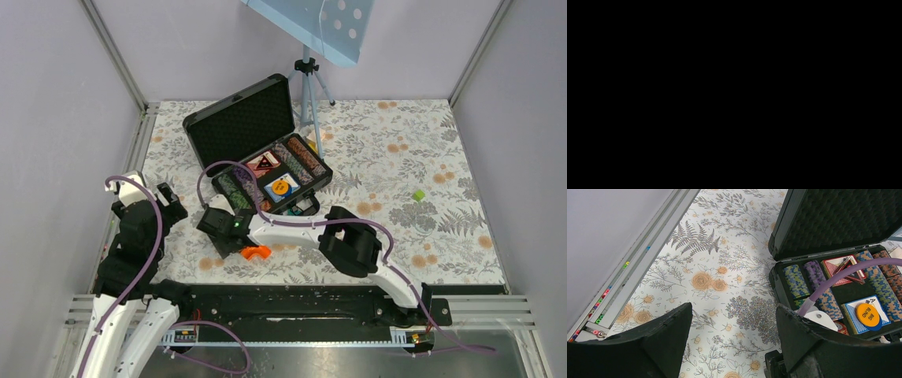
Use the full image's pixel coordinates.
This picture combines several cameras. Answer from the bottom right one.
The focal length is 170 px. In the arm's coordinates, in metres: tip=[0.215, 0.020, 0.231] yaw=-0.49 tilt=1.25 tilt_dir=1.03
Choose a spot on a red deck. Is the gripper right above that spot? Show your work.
Red deck: at (840, 265)
Going straight down, the gripper lands at: (716, 332)
Offset right in the image ~ 0.277 m
Offset up in the image ~ 0.150 m
Image right, in the arm's axes = (cos(yaw), sin(yaw)) = (cos(-0.49), sin(-0.49)) = (0.882, -0.471)
Image up, in the arm's axes = (-sin(yaw), cos(yaw)) = (0.471, 0.882)
Move = offset right * image right + offset up * image up = 0.277 * (0.882, -0.471) + 0.150 * (0.471, 0.882) = (0.315, 0.002) m
New position = tip + move = (0.215, 0.020) + (0.315, 0.002) = (0.530, 0.022) m
Distance to move = sqrt(0.315**2 + 0.002**2) = 0.315 m
Lined up (within 0.02 m)? 0.315 >= 0.02, so no
